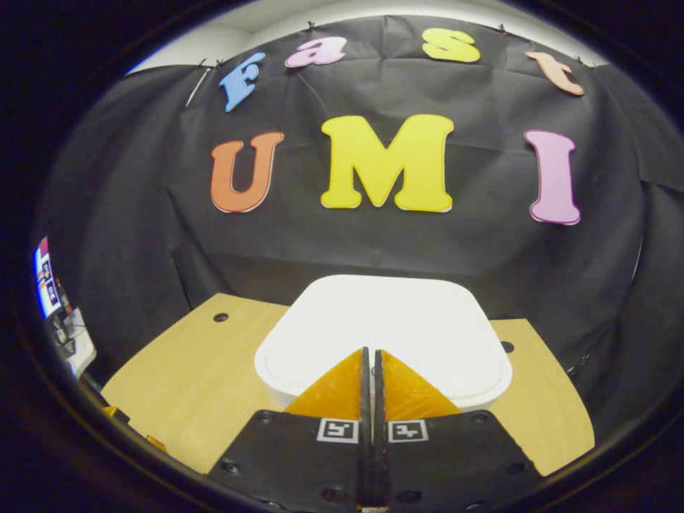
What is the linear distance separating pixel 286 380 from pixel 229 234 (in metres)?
0.719

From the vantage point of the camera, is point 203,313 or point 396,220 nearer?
point 396,220

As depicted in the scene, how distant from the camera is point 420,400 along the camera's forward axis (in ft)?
0.265

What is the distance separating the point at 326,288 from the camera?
285 millimetres

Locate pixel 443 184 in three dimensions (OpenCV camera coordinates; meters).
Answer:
(0.250, -0.211, 0.510)

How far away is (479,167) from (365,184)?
30.6cm

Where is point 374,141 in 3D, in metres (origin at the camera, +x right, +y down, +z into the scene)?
(0.074, -0.345, 0.527)

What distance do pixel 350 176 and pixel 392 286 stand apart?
406 mm

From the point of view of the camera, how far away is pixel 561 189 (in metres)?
0.357

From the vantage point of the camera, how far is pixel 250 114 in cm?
60.5

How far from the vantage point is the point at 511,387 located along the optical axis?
32.2cm

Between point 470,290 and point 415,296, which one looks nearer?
point 415,296

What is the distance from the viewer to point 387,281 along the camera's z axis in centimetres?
30.1

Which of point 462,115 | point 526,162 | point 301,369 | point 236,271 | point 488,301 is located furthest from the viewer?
point 236,271

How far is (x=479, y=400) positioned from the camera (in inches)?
4.00

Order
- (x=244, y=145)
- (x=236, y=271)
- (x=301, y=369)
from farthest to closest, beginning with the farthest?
(x=236, y=271)
(x=244, y=145)
(x=301, y=369)

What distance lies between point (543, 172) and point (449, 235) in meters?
0.346

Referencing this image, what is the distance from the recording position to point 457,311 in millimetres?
226

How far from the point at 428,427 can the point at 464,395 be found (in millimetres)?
85

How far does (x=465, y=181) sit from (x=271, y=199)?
550 millimetres

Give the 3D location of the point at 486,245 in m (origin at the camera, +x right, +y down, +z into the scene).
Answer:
(0.375, -0.036, 0.509)

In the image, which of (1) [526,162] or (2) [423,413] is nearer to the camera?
(2) [423,413]

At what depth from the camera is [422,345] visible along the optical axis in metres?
0.183
